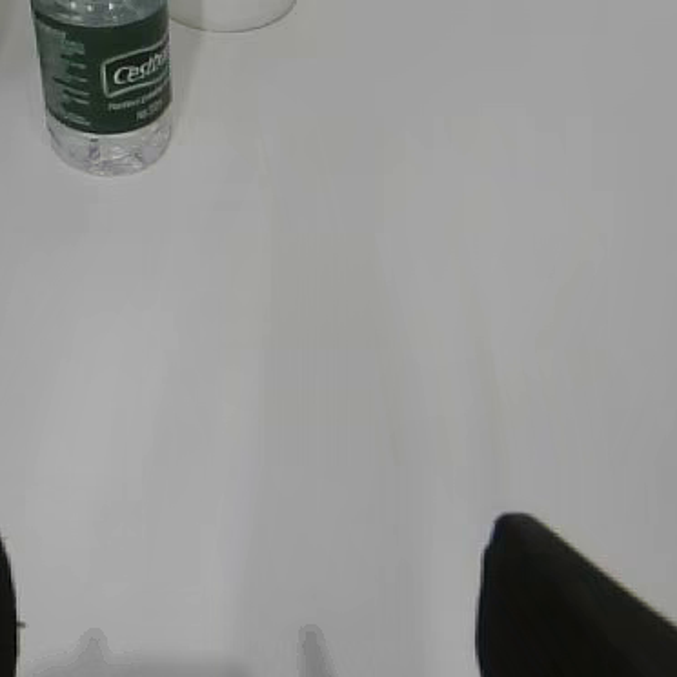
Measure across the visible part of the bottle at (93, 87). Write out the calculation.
True size ≈ 5.3 cm
Edges: (43, 89), (169, 85)
Size in the image = √((169 − 43)² + (89 − 85)²) = 126 px
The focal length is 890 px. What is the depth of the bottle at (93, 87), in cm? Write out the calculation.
Distance = focal length × true size ÷ size in the image = 890 × 5.3 ÷ 126 = 37.4 cm
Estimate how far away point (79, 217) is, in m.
0.401
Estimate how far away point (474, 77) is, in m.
0.474
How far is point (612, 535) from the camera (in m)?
0.323
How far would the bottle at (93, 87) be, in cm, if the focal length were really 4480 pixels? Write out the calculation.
Distance = focal length × true size ÷ size in the image = 4480 × 5.3 ÷ 126 = 188.4 cm
